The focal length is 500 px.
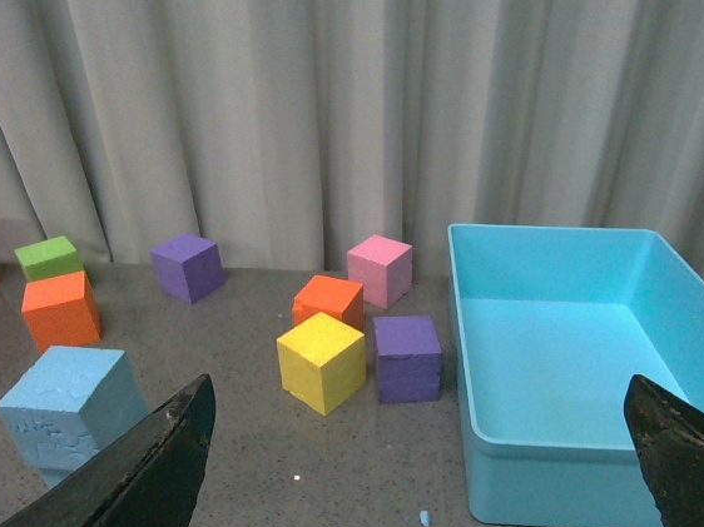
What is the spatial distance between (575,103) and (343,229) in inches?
13.09

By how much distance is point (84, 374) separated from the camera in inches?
13.65

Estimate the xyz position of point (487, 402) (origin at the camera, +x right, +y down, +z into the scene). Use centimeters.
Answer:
(13.0, 13.3, 46.7)

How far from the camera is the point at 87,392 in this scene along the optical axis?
1.087 ft

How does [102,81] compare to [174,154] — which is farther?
[174,154]

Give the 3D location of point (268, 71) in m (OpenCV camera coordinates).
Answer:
(-0.094, -0.217, 0.573)

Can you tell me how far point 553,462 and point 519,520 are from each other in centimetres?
7.5

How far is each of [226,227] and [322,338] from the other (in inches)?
12.23

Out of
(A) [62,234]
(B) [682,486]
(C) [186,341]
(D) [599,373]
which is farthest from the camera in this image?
(A) [62,234]

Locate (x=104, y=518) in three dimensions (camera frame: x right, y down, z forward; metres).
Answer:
(-0.033, 0.034, 0.065)

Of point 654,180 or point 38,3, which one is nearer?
point 38,3

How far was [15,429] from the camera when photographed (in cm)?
33.5

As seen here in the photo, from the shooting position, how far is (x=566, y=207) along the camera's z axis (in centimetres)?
64.0

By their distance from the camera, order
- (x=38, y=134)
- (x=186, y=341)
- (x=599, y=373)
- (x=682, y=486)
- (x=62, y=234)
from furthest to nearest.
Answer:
(x=62, y=234) > (x=38, y=134) > (x=186, y=341) > (x=599, y=373) > (x=682, y=486)

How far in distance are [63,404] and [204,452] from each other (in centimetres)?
28.4

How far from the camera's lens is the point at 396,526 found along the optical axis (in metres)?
0.36

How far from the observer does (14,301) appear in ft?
2.15

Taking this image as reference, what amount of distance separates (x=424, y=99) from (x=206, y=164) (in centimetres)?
29.5

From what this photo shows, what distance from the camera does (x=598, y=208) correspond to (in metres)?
0.65

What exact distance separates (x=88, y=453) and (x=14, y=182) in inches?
19.95

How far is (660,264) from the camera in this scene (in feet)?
1.75

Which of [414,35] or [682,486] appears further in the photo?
[414,35]

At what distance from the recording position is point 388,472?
40.2 cm
